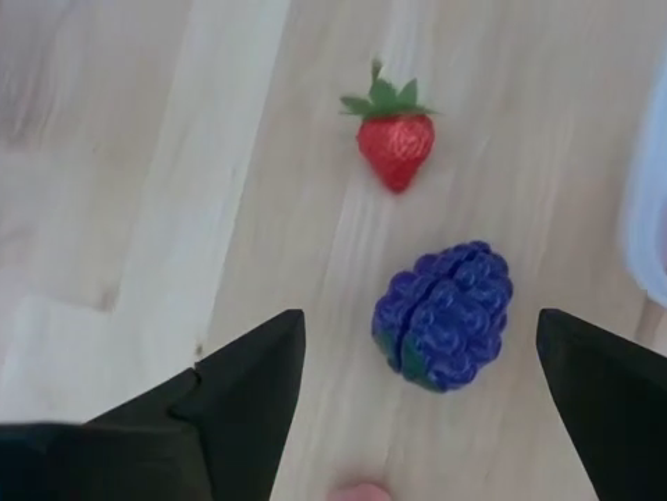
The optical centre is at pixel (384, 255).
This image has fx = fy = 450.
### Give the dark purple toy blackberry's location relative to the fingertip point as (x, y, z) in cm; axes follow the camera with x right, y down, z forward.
(1.1, 0.3, 5.0)

